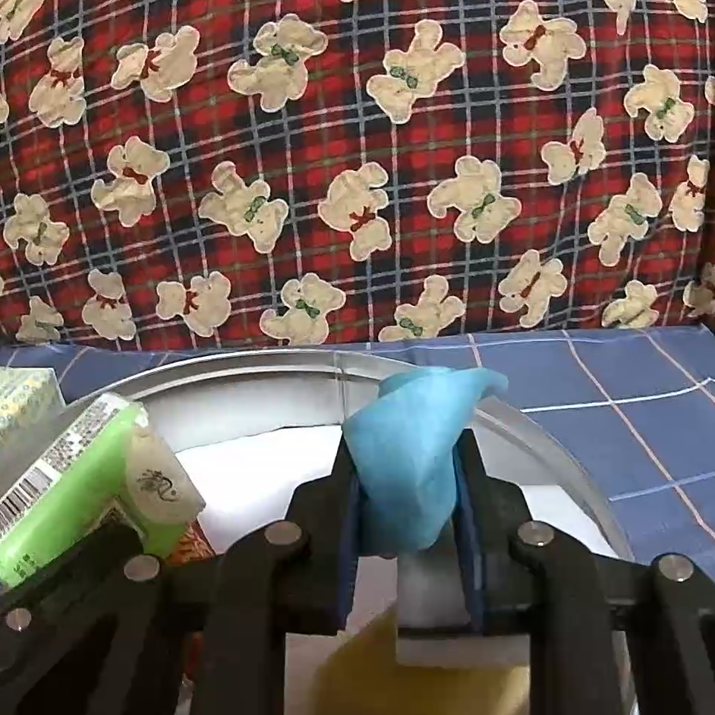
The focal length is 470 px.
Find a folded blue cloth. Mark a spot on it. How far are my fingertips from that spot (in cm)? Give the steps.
Where the fingertips would meet: at (407, 452), depth ≈ 12.9 cm
Folded blue cloth: at (414, 461), depth ≈ 9.2 cm
Ahead = object depth − fingertip depth = 9.2 − 12.9 = -3.7 cm
Right of the fingertips ≈ 0.1 cm
Down from the fingertips ≈ -0.8 cm
Total distance = √(ahead² + right² + down²) = √((-3.7)² + 0.1² + (-0.8)²) = 3.8 cm
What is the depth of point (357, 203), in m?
0.358
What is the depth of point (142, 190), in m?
0.317
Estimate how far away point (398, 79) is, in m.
0.318
